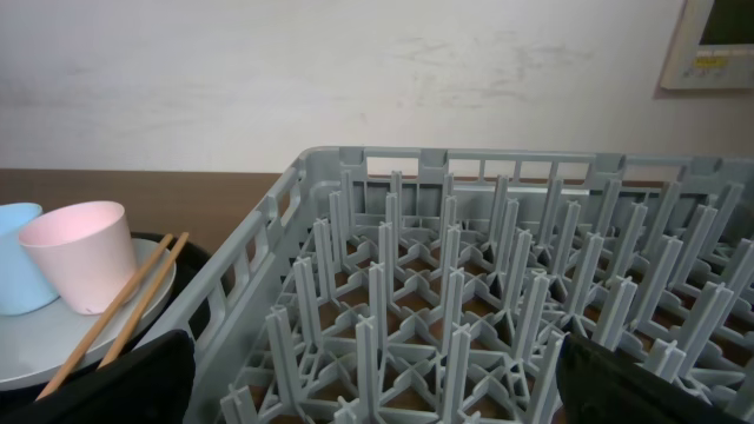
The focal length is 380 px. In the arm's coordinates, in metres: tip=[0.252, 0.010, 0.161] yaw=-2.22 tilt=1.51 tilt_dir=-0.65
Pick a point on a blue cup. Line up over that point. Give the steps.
Blue cup: pixel (27, 292)
Where the gripper would land: below the image
Offset right in the image: about -0.317 m
Offset up in the image: about 0.195 m
Image right, in the arm's axes = (cos(yaw), sin(yaw)) = (cos(-2.22), sin(-2.22)) = (-0.605, -0.797)
Image up, in the arm's axes = (-sin(yaw), cos(yaw)) = (0.797, -0.605)
Move = offset right * image right + offset up * image up = -0.317 * (-0.605, -0.797) + 0.195 * (0.797, -0.605) = (0.347, 0.135) m
Goal = tip + move = (0.252, 0.010) + (0.347, 0.135) = (0.599, 0.145) m
Length of the move = sqrt(0.347^2 + 0.135^2) = 0.372 m
Lined up already (within 0.02 m)? 0.372 >= 0.02, so no
